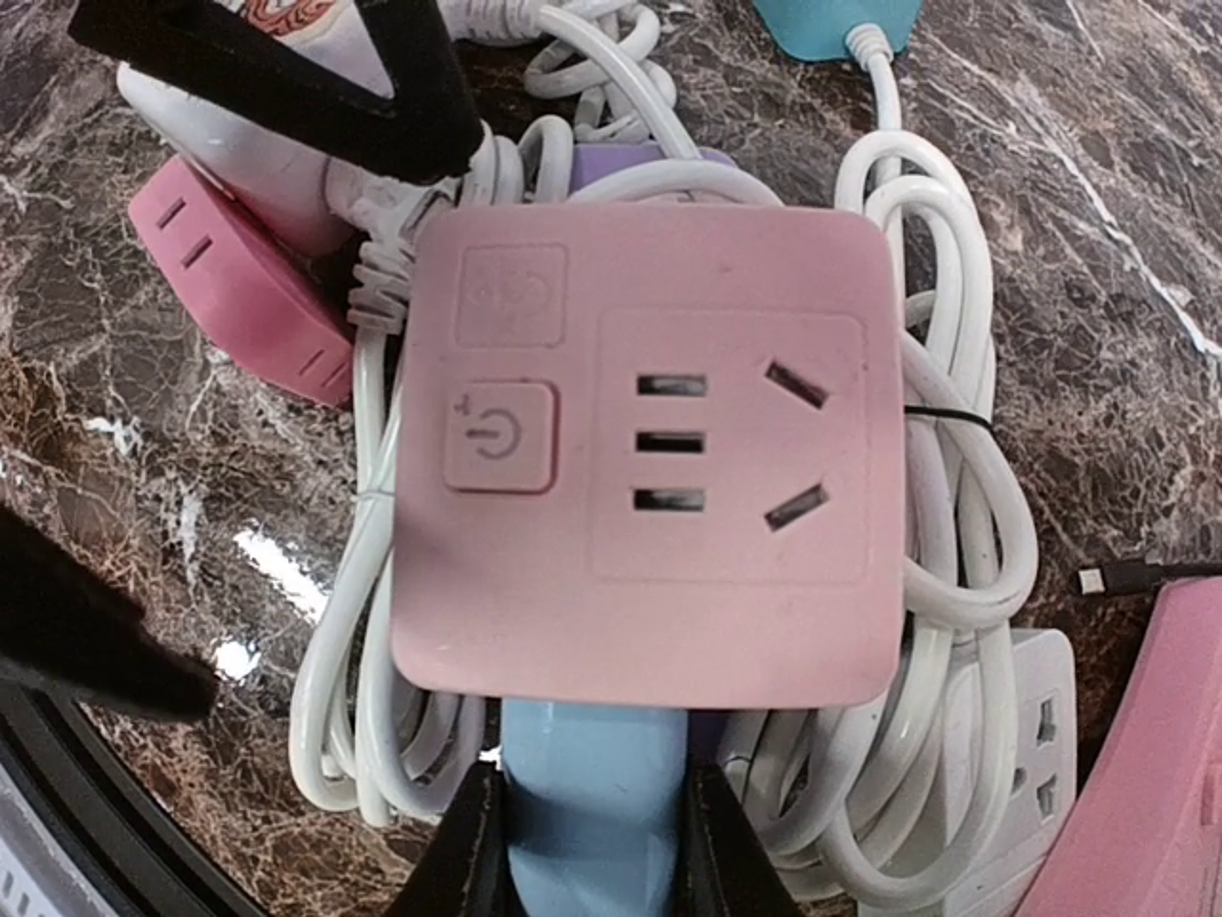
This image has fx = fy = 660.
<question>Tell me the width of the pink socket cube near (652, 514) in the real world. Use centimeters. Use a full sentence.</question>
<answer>The physical width of the pink socket cube near (652, 514) comes out to 5.6 cm.</answer>
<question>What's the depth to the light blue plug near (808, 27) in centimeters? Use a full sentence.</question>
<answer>From where the picture was taken, the light blue plug near (808, 27) is about 16.3 cm away.</answer>
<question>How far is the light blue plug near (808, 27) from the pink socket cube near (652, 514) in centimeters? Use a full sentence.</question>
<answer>The distance from the light blue plug near (808, 27) to the pink socket cube near (652, 514) is 17.7 cm.</answer>
